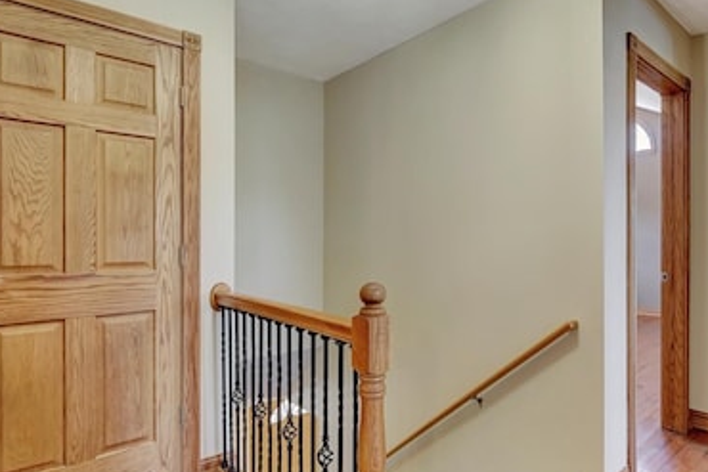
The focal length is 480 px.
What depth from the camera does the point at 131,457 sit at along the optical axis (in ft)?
7.16

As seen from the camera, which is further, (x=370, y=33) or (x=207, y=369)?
(x=370, y=33)

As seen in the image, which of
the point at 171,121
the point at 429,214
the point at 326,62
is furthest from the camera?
the point at 326,62

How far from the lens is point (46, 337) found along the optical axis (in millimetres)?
2043

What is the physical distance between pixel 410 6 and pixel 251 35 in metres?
1.05

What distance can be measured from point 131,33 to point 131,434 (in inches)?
66.5

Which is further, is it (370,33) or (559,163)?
(370,33)

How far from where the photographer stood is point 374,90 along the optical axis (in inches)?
130

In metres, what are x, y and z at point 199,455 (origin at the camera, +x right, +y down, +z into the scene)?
(-0.67, 1.00, 2.32)

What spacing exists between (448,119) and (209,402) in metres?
1.90

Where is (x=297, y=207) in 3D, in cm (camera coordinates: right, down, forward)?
(-39, -22, 375)

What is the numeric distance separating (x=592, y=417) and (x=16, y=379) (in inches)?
87.9

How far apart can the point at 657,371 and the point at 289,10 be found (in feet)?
13.0

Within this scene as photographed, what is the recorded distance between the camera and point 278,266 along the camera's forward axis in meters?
3.69

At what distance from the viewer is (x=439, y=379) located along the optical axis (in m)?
2.74

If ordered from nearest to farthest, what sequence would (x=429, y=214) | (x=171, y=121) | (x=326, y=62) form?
(x=171, y=121)
(x=429, y=214)
(x=326, y=62)

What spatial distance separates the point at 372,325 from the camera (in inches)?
52.5

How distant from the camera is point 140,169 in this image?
222cm

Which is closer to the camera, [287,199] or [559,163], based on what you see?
[559,163]

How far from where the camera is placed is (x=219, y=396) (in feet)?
7.80

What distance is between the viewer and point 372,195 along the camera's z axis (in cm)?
333

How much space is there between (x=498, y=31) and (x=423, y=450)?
2422 mm

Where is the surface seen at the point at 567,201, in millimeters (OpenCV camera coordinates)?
(956, -154, 1986)
